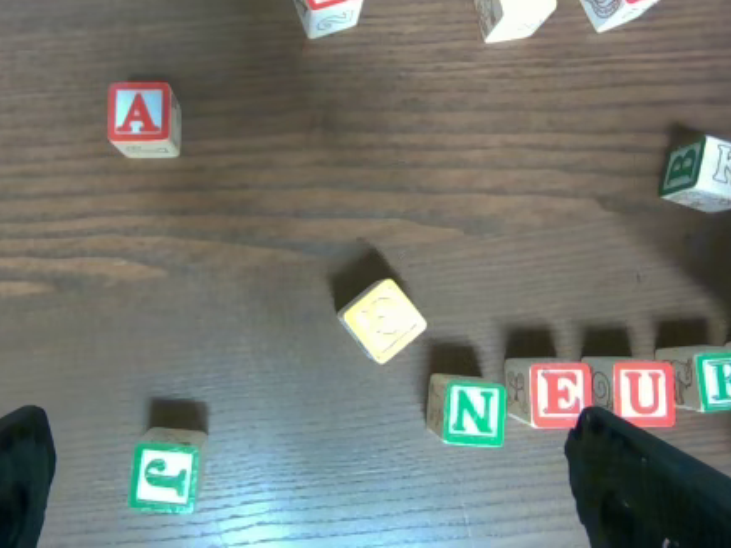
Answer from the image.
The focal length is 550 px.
> Which side of the green block at (726, 372) is the inner side, facing the green cube at (464, 404), in the image, left or right?
left
> Packing a shelf left to right in the order shown in the photo, does the green cube at (464, 404) go in before or after the green block at (726, 372)?
before
